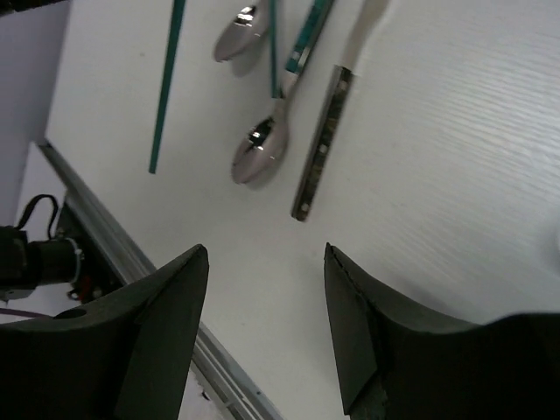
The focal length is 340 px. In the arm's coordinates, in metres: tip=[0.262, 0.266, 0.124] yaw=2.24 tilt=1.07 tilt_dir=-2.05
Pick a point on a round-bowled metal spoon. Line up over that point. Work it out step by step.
Round-bowled metal spoon: pixel (260, 151)
Where the gripper would land: (367, 245)
Error right in the picture ≈ -0.083 m
Error up in the picture ≈ 0.072 m
Picture right, in the arm's axes = (cos(yaw), sin(yaw)) = (cos(2.24), sin(2.24)) = (-0.620, 0.784)
Picture up, in the arm's axes = (-sin(yaw), cos(yaw)) = (-0.784, -0.620)
Move = error right * picture right + error up * picture up = -0.083 * (-0.620, 0.784) + 0.072 * (-0.784, -0.620) = (-0.005, -0.110) m
New position = tip + move = (0.262, 0.266) + (-0.005, -0.110) = (0.257, 0.156) m
Length of the move = sqrt((-0.005)^2 + (-0.110)^2) = 0.110 m
Lined up before the move (within 0.02 m)? 0.110 >= 0.02, so no
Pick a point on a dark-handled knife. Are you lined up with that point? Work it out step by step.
Dark-handled knife: pixel (321, 144)
Where the gripper would land: (367, 245)
Error right in the picture ≈ -0.031 m
Error up in the picture ≈ 0.072 m
Picture right, in the arm's axes = (cos(yaw), sin(yaw)) = (cos(2.24), sin(2.24)) = (-0.620, 0.784)
Picture up, in the arm's axes = (-sin(yaw), cos(yaw)) = (-0.784, -0.620)
Move = error right * picture right + error up * picture up = -0.031 * (-0.620, 0.784) + 0.072 * (-0.784, -0.620) = (-0.037, -0.069) m
New position = tip + move = (0.262, 0.266) + (-0.037, -0.069) = (0.225, 0.197) m
Length of the move = sqrt((-0.037)^2 + (-0.069)^2) = 0.078 m
Lined up (within 0.02 m)? 0.078 >= 0.02, so no
